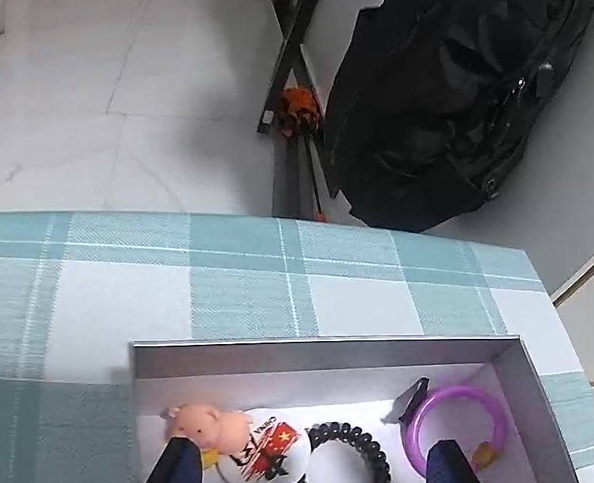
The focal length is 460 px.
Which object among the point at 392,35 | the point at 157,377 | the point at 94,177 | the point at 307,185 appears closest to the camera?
the point at 157,377

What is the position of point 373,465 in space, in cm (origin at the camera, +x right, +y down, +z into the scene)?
(3.7, 10.4, 19.5)

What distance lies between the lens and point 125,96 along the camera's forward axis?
3.634 feet

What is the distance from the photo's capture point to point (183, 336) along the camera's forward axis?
224 mm

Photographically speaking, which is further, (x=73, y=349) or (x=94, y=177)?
(x=94, y=177)

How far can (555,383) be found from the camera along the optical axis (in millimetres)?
274

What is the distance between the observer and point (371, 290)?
0.284 meters

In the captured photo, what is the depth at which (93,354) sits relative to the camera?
0.658 feet

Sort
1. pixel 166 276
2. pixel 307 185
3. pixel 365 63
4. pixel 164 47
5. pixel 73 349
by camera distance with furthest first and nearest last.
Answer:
pixel 164 47 → pixel 307 185 → pixel 365 63 → pixel 166 276 → pixel 73 349

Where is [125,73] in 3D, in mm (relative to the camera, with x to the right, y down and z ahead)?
(-482, -497, 1187)

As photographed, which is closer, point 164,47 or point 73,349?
point 73,349

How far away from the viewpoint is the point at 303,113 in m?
1.096

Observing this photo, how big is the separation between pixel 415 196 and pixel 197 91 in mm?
895

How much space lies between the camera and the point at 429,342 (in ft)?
0.619

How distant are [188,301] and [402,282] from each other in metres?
0.140

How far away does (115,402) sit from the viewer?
0.188 meters

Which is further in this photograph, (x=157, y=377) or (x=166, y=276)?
(x=166, y=276)

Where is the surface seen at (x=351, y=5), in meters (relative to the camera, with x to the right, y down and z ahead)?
(0.125, -0.589, 1.017)

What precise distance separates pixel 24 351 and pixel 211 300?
10.4 cm

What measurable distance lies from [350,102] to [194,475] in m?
0.522

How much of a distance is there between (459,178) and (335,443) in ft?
1.102

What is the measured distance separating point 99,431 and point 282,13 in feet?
6.521

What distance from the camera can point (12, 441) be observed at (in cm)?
15.8
